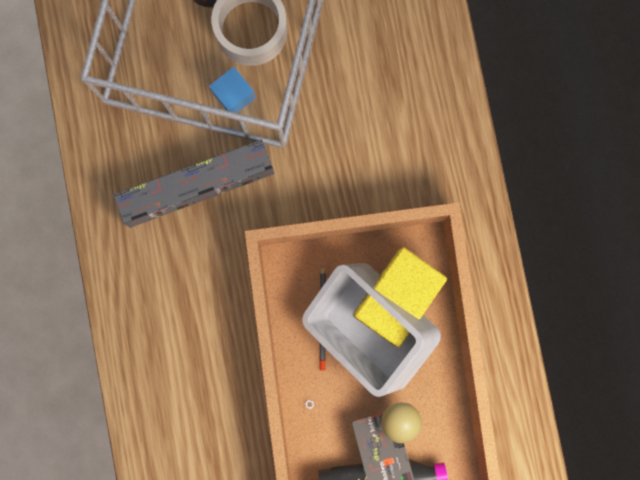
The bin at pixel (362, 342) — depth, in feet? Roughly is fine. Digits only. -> 4
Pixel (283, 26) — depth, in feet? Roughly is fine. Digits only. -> 4
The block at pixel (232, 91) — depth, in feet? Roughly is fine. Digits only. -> 4
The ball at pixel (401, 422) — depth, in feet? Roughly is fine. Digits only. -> 4
